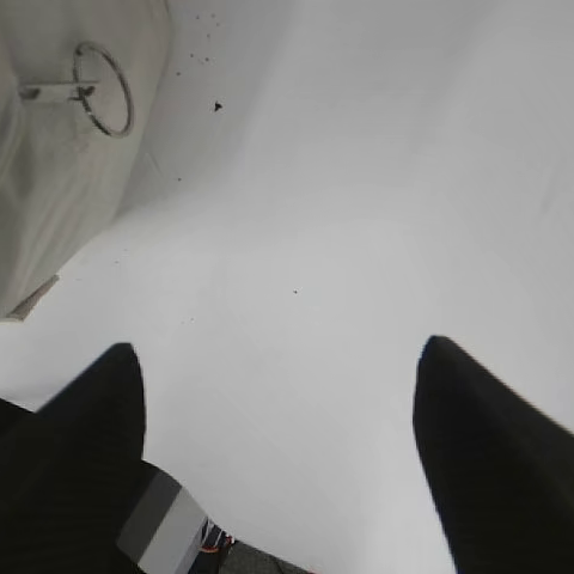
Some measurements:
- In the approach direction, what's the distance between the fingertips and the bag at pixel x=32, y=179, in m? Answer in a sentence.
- Ignoring sideways offset, the bag at pixel x=32, y=179 is ahead of the fingertips along the tool axis by 0.068 metres.
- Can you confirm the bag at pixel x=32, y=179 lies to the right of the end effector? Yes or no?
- No.
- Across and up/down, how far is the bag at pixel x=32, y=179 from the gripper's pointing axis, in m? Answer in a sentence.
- Aligning the claw with the bag at pixel x=32, y=179 in the end effector's frame takes 0.070 metres left and 0.025 metres up.
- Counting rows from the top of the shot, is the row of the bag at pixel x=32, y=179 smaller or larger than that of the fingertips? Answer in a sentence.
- The row number is smaller for the bag at pixel x=32, y=179.
